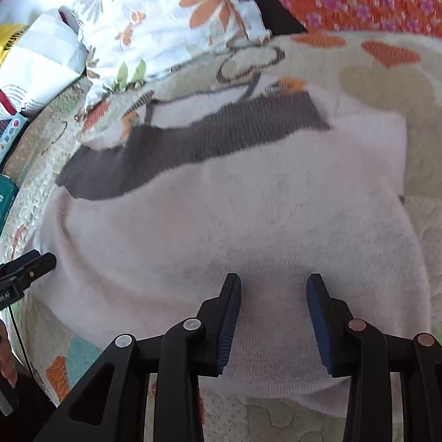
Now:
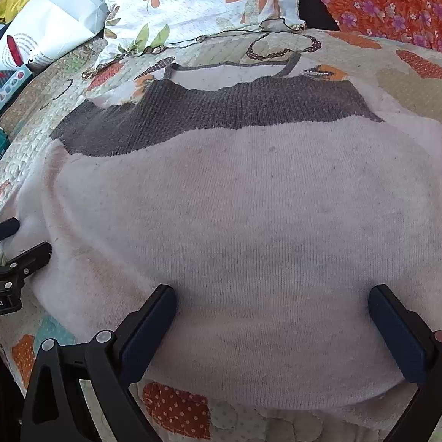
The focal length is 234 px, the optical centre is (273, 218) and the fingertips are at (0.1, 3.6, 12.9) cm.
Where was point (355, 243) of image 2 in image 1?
[301, 246]
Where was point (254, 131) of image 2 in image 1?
[215, 162]
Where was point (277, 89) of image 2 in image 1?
[236, 116]
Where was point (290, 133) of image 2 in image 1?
[245, 158]
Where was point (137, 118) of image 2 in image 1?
[125, 163]
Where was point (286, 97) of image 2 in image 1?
[243, 123]
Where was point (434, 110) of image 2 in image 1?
[399, 100]
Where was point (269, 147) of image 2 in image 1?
[228, 175]
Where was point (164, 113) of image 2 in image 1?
[146, 156]
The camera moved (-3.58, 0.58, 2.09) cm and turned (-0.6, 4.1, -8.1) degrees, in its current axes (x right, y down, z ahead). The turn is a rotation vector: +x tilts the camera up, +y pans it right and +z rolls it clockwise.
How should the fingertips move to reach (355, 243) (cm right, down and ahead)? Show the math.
Same point in image 1: (301, 246)
Lens distortion: small
Without the rotation = (301, 246) rotated by (0.6, -4.1, 8.1) degrees = (280, 246)
Shift in x = 280 - 355 = -75 px
Pixels from centre = 280 - 273 = 7 px
Depth = (focal length × move right - pixels from centre × move ahead) / shift = (234 × (-3.58) - 7 × 2.09) / (-75) = (-837.72 - 14.63) / (-75) = -852.35 / (-75) = 11.4 cm
Right of the camera ≈ 4.2 cm
Down from the camera ≈ 1.2 cm
From the fingertips = (right, down, depth) - fingertips = (4.2, 1.2, 11.4) - (0.1, 3.6, 12.9) = (4.1, -2.4, -1.5) cm
Between the fingers? no
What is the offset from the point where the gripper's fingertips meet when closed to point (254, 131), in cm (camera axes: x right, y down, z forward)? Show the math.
Same point in image 1: (215, 162)
Lens distortion: small
Without the rotation = (215, 162) rotated by (0.6, -4.1, 8.1) degrees = (206, 149)
Shift in x = 206 - 254 = -48 px
Pixels from centre = 206 - 273 = -67 px
Depth = (focal length × move right - pixels from centre × move ahead) / shift = (234 × (-3.58) - (-67) × 2.09) / (-48) = (-837.72 - (-140.03)) / (-48) = -697.69 / (-48) = 14.5 cm
Right of the camera ≈ -1.2 cm
Down from the camera ≈ -5.7 cm
From the fingertips = (right, down, depth) - fingertips = (-1.2, -5.7, 14.5) - (0.1, 3.6, 12.9) = (-1.3, -9.3, 1.6) cm
Between the fingers? no
